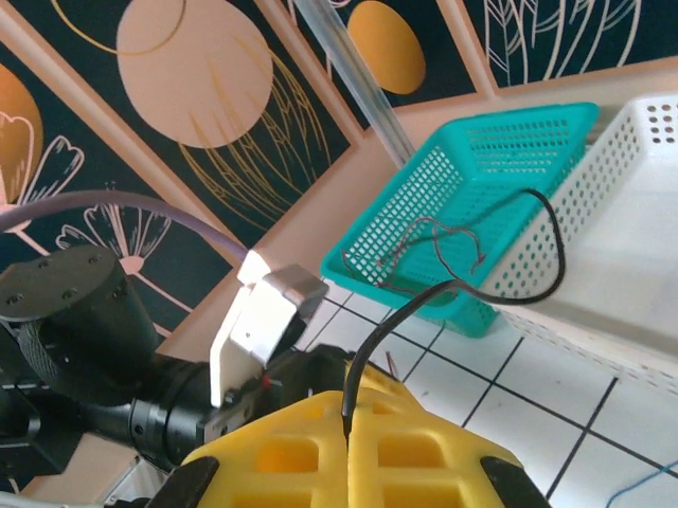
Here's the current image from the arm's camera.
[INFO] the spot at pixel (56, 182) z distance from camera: 608 mm
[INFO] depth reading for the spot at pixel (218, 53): 703 mm
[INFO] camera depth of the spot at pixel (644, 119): 512 mm
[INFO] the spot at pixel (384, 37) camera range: 738 mm
